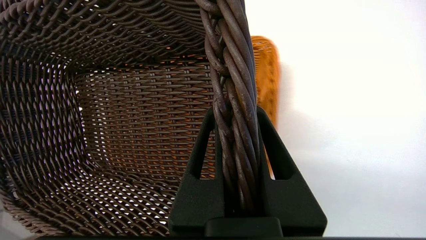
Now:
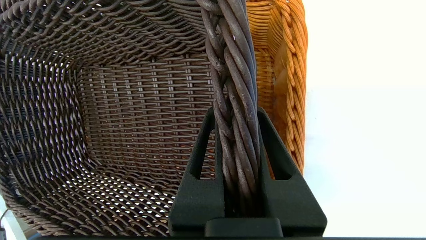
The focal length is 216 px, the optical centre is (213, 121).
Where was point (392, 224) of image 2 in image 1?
[340, 225]
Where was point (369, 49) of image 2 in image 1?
[321, 91]
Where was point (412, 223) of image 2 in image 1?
[354, 223]
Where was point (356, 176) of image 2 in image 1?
[314, 185]
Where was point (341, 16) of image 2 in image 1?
[304, 68]
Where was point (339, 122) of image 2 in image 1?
[302, 142]
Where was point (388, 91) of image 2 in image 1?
[334, 121]
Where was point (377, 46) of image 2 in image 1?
[326, 90]
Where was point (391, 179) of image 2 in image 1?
[338, 187]
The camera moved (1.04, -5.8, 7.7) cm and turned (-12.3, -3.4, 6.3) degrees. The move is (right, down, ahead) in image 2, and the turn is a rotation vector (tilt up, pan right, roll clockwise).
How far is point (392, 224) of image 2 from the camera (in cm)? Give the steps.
Same point in image 1: (340, 225)
Lens distortion: small
Without the rotation = (340, 225) rotated by (12.3, 3.4, -6.3) degrees = (356, 161)
Disparity in y = 161 - 224 = -63 px
Pixels from centre = 161 - 121 = 40 px
Depth = (focal length * move down - pixels from centre * move ahead) / disparity = (216 * (-5.8) - 40 * 7.7) / (-63) = (-1252.8 - 308) / (-63) = -1560.8 / (-63) = 24.8 cm
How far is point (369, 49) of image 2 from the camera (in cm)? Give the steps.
Same point in image 1: (321, 91)
Lens distortion: small
Without the rotation = (321, 91) rotated by (12.3, 3.4, -6.3) degrees = (338, 26)
Disparity in x = 338 - 369 = -31 px
Pixels from centre = 338 - 213 = 125 px
Depth = (focal length * move right - pixels from centre * move ahead) / disparity = (216 * 1.04 - 125 * 7.7) / (-31) = (224.64 - 962.5) / (-31) = -737.86 / (-31) = 23.8 cm
